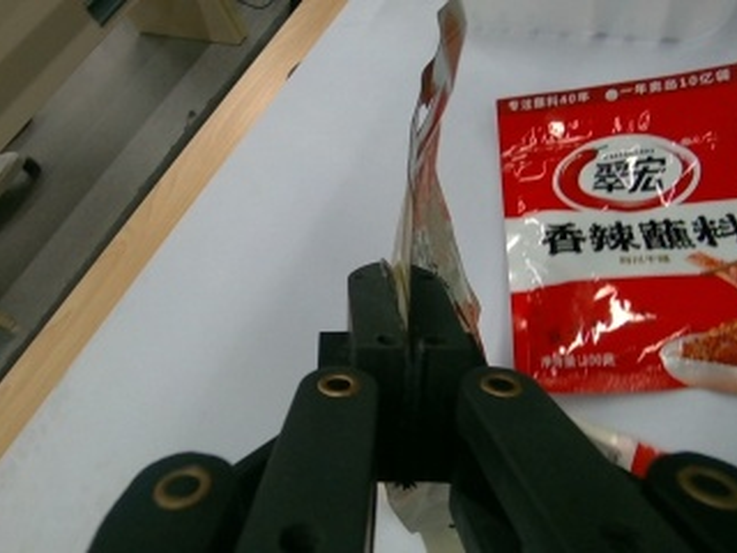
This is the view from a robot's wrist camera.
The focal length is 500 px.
What depth does the camera see pixel column 150, row 289 at? (in inches) Tell me briefly.
=> In camera coordinates, pixel column 150, row 289 has a depth of 16.4 inches.
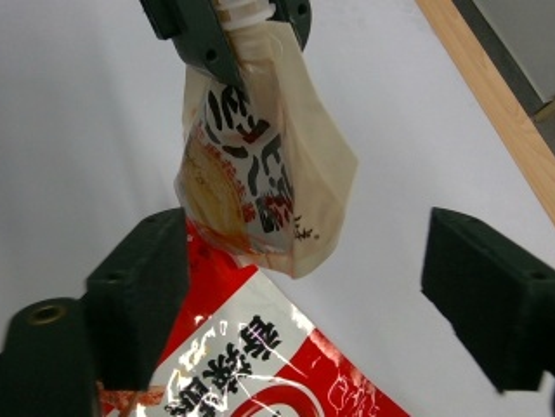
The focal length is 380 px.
What depth does the camera see pixel column 474, row 105 at? (in inches) Tell me briefly.
=> In camera coordinates, pixel column 474, row 105 has a depth of 16.0 inches.
